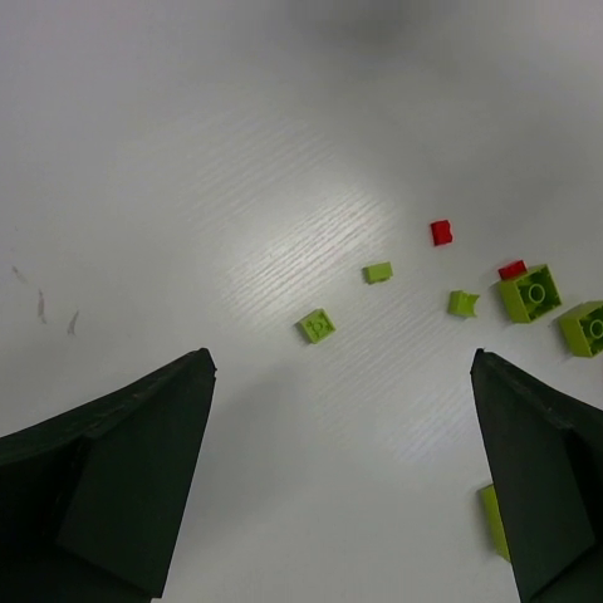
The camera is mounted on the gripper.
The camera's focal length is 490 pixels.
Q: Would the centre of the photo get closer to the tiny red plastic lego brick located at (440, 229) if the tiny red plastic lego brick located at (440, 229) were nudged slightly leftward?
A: yes
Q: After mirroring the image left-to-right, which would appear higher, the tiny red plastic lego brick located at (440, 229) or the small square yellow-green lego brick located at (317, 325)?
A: the tiny red plastic lego brick
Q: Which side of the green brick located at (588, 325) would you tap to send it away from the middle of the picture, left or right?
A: left
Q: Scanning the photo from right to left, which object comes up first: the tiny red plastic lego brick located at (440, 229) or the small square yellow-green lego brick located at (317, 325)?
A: the tiny red plastic lego brick
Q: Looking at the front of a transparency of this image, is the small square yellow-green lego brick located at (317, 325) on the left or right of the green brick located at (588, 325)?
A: left
